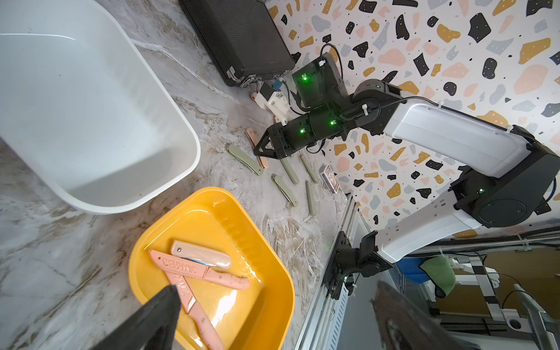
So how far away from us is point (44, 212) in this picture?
Close to 20.5 cm.
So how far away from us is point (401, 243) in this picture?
Close to 45.0 cm.
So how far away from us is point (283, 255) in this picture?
Close to 43.5 cm.
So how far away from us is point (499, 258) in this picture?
Close to 62.6 cm.
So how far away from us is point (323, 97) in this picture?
Close to 33.0 cm.
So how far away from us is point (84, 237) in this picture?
Close to 22.0 cm.
